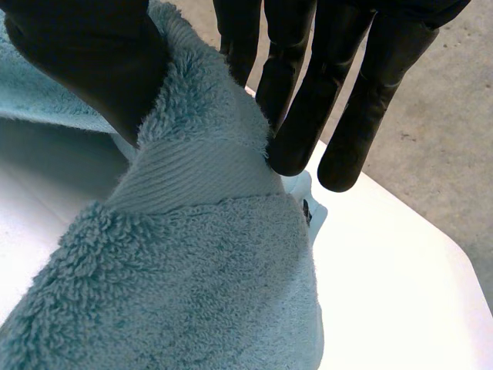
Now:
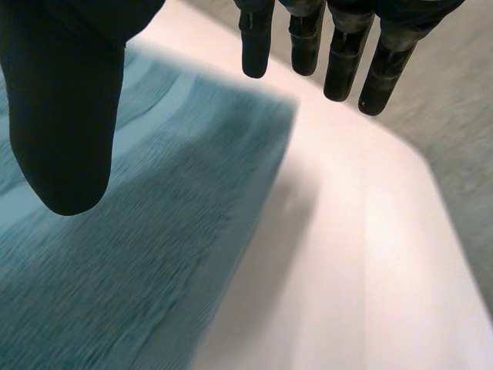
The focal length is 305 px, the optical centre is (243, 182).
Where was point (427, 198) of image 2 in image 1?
[473, 295]
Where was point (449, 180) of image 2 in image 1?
[490, 276]
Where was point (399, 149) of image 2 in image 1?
[446, 245]
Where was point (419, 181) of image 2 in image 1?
[465, 278]
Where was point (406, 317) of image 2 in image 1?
out of view
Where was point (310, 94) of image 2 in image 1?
[373, 192]
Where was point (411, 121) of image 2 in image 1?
[456, 221]
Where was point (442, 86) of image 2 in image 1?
[485, 198]
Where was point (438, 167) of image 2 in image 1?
[480, 263]
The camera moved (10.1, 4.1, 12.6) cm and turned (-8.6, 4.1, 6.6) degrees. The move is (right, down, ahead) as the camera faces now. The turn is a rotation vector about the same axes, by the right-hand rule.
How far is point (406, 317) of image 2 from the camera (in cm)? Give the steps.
In image 1: out of view, so can't triangulate
Depth by eye ≈ 20.1 cm
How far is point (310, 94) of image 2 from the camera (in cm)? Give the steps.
In image 1: (373, 192)
Lens distortion: small
With the camera's turn undone = (373, 192) rotated by (8.6, -4.1, -6.6) degrees = (347, 133)
Disparity in y = 133 − 94 = 39 px
Pixels from centre = 133 − 182 = -49 px
Depth = (focal length × move down − pixels from centre × move ahead) / disparity = (305 × 4.1 − (-49) × 12.6) / 39 = (1250.5 − (-617.4)) / 39 = 1867.9 / 39 = 47.9 cm
